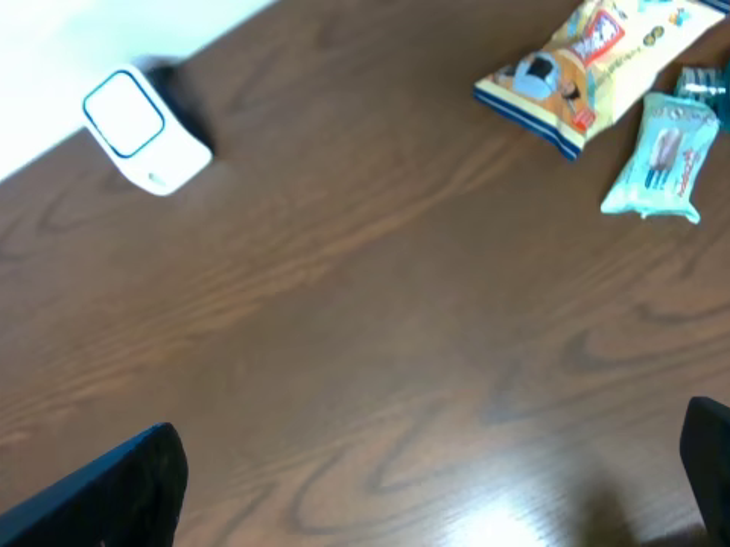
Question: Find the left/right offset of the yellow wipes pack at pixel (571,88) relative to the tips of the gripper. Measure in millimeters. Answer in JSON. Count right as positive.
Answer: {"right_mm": 137}

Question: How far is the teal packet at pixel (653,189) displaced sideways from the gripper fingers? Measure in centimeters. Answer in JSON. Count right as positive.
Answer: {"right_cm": 21.0}

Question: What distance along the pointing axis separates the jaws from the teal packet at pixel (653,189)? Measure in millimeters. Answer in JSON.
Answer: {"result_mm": 362}

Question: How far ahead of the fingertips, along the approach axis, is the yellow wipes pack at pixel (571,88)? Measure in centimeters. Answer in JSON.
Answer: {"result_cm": 40.4}

